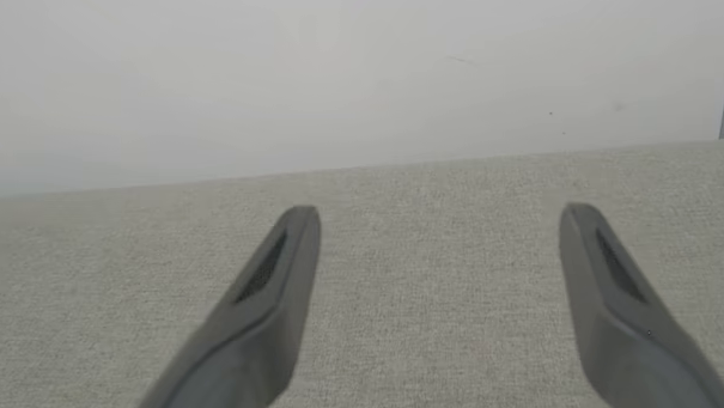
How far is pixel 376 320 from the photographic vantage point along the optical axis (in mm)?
321

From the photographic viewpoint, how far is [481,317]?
0.31 metres

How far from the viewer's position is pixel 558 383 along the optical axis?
0.26 meters

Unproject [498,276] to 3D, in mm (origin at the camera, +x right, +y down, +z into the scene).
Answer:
(77, 41, 332)

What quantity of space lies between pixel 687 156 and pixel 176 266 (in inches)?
13.93

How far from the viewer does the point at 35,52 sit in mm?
589

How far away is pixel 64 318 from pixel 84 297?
0.062 feet

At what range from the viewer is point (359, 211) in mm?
423

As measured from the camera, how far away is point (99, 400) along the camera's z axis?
310 mm

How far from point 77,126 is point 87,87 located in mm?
45

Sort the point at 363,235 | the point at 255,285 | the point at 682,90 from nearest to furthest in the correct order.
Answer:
the point at 255,285, the point at 363,235, the point at 682,90

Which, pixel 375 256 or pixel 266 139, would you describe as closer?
pixel 375 256

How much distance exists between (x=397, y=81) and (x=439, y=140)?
2.95 inches

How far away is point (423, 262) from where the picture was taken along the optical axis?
0.36m

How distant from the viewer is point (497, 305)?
12.35 inches

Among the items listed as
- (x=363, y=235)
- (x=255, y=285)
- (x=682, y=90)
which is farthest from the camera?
(x=682, y=90)

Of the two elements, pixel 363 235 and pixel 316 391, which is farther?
pixel 363 235

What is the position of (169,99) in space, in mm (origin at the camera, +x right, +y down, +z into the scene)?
(-188, -104, 601)

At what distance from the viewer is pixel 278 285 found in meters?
0.10

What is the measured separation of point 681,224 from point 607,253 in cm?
27.5

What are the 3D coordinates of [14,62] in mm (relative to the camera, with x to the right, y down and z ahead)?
(-332, -137, 596)

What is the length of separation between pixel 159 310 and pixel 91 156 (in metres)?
0.34
